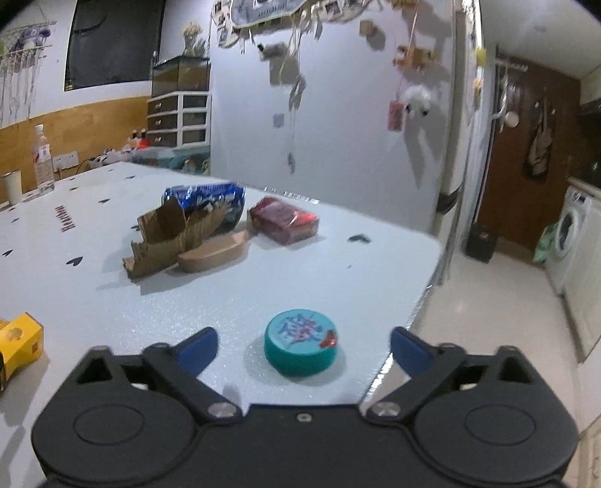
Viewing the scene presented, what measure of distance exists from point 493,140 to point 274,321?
287.4cm

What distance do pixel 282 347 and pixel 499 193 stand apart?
2940 mm

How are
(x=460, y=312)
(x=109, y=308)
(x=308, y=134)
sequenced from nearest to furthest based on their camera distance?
(x=109, y=308)
(x=308, y=134)
(x=460, y=312)

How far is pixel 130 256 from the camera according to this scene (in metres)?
0.284

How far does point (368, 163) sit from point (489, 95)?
6.600ft

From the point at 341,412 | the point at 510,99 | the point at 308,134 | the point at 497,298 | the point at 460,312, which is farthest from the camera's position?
the point at 510,99

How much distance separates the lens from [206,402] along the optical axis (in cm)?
5.7

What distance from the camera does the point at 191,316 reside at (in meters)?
0.207

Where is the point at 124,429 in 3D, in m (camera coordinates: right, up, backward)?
(-0.038, -0.036, -0.041)

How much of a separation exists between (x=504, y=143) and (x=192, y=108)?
266.0 cm

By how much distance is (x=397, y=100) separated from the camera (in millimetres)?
752

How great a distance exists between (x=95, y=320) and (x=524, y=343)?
1754 millimetres

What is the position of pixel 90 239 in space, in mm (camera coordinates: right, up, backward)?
(-318, 31, -319)

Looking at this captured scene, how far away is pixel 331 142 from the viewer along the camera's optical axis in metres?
0.963

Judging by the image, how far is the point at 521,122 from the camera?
1840 mm

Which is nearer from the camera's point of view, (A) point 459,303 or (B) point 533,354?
(B) point 533,354

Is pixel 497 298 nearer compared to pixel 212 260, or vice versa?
pixel 212 260

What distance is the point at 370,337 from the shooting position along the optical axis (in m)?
0.198

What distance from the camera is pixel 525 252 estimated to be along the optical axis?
2.231 m

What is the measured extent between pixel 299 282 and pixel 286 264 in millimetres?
37

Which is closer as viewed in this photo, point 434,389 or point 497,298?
point 434,389

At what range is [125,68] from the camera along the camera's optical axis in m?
1.178

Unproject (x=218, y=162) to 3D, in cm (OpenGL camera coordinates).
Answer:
(-46.4, 51.5, -135.2)
